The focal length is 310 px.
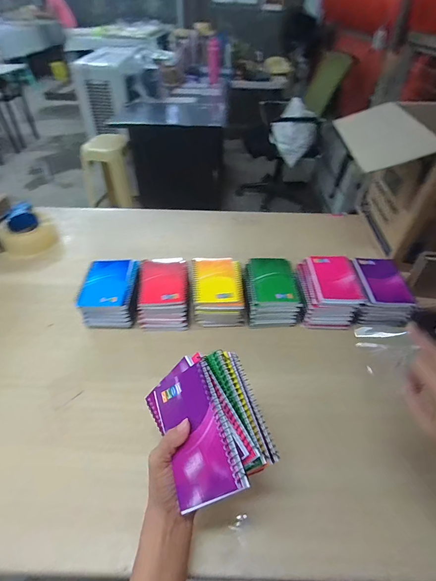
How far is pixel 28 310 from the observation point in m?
0.653

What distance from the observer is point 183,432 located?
0.334m

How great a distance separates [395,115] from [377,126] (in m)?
0.102

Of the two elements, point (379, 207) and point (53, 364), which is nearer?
point (53, 364)

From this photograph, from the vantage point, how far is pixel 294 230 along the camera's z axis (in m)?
0.984

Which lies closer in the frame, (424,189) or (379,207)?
(424,189)

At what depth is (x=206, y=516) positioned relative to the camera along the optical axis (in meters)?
0.403

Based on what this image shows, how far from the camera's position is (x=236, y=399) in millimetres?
348

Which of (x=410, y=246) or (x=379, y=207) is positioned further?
(x=379, y=207)

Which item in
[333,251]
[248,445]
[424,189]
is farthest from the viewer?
[333,251]

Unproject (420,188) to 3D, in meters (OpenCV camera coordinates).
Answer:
(0.435, -0.219, 0.666)

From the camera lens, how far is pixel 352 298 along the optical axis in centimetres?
58.7

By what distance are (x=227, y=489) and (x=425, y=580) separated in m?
0.292

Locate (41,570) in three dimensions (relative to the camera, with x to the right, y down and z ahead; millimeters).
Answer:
(-207, 329, 365)

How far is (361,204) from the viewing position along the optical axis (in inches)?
39.78

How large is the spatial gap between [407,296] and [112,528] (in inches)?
24.99

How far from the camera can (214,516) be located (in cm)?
40.4

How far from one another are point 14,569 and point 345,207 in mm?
2703

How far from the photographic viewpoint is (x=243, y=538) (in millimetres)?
399

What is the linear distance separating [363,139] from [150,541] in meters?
1.112

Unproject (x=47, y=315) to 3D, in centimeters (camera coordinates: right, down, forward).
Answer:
(-35.5, 5.2, 64.6)

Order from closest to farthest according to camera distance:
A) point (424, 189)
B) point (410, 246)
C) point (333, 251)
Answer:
point (424, 189) → point (410, 246) → point (333, 251)

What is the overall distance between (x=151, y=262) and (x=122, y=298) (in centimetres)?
11.4
